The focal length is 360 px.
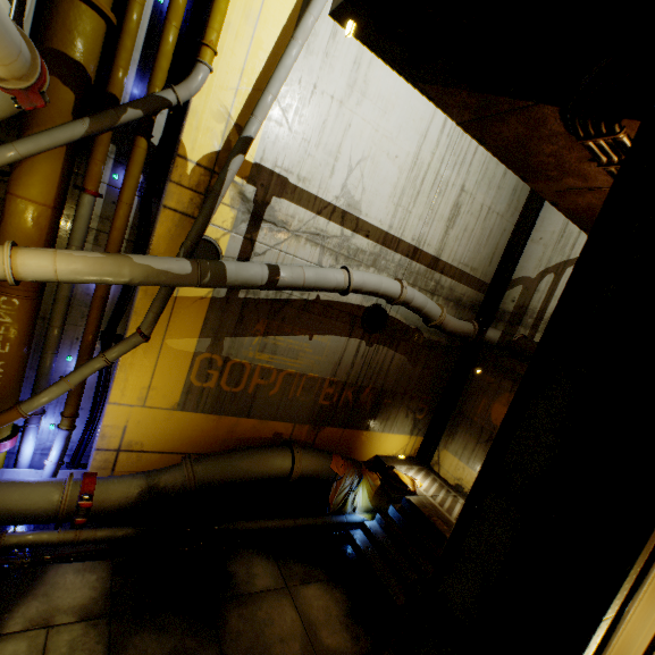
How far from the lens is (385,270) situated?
375 inches

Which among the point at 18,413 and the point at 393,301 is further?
the point at 393,301

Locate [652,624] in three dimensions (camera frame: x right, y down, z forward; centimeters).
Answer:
(468, 429, 504)

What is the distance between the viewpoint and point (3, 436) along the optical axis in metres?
6.54

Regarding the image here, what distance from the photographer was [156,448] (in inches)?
315

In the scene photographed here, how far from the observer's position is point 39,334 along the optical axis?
6.84 m

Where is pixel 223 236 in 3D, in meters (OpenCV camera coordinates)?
(-2.11, -1.82, 7.45)

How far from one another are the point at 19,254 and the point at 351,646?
8140 mm

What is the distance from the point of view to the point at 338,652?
19.5 feet

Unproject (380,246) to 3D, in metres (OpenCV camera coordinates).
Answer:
(1.36, -2.01, 9.26)

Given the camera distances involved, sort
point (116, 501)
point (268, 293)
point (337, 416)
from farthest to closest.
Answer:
point (337, 416), point (268, 293), point (116, 501)

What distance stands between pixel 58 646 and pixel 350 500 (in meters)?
6.41

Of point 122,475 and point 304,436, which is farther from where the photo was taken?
point 304,436

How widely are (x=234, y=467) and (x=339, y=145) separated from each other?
7291mm

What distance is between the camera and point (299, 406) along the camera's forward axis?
31.0 feet

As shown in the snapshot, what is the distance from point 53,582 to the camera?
216 inches

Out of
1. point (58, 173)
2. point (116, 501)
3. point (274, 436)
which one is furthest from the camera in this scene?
point (274, 436)

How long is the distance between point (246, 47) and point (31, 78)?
12.8 feet

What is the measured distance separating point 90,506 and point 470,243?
1090 centimetres

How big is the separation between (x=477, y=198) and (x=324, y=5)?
597 cm

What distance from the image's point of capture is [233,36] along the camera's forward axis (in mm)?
6620

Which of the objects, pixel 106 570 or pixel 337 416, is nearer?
pixel 106 570

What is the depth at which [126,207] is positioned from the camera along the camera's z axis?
659 cm
